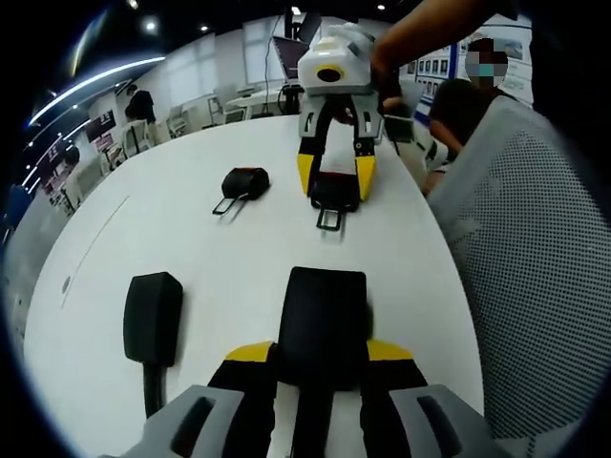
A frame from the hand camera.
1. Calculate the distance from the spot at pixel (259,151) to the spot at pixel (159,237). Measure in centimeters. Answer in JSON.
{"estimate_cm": 23.8}
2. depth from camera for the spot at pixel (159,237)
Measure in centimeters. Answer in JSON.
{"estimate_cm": 19.8}
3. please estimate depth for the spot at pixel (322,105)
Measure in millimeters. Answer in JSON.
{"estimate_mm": 198}
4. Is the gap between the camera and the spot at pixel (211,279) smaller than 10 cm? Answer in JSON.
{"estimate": false}
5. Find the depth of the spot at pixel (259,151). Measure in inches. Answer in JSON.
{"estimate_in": 13.5}
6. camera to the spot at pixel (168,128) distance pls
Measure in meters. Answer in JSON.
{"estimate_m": 2.482}
